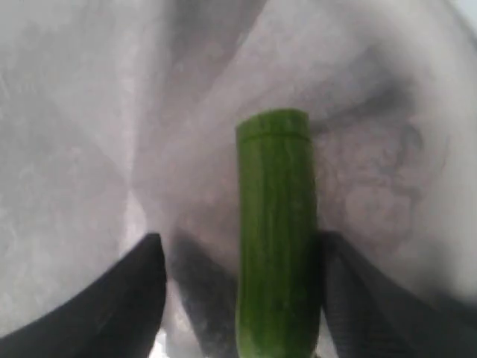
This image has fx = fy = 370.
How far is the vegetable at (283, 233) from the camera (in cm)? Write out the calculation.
Actual span ≈ 2.3 cm
Edges: (241, 233), (315, 233)
Span in pixels = 315 − 241 = 74 px
Depth = focal length × actual span / span in pixels = 370 × 2.3 / 74 = 11.5 cm
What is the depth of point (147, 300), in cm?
10.7
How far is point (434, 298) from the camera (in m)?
0.113
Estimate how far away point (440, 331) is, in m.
0.066
